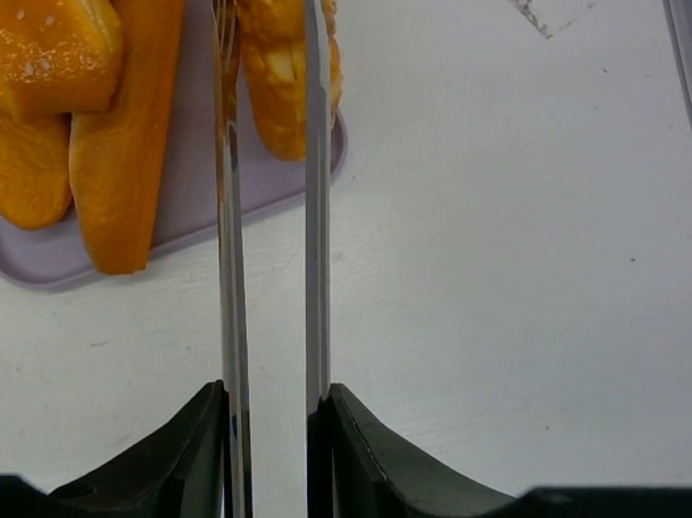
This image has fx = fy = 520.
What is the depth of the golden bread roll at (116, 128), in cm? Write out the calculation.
Real size ≈ 4.6 cm
Edge pixels: (72, 122), (167, 135)
Apparent size = √((167 - 72)² + (135 - 122)²) = 96 px
Distance = focal length · real size / apparent size = 520 · 4.6 / 96 = 24.9 cm
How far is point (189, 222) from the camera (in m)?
0.307
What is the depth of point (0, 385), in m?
0.296
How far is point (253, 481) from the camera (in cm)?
30.5
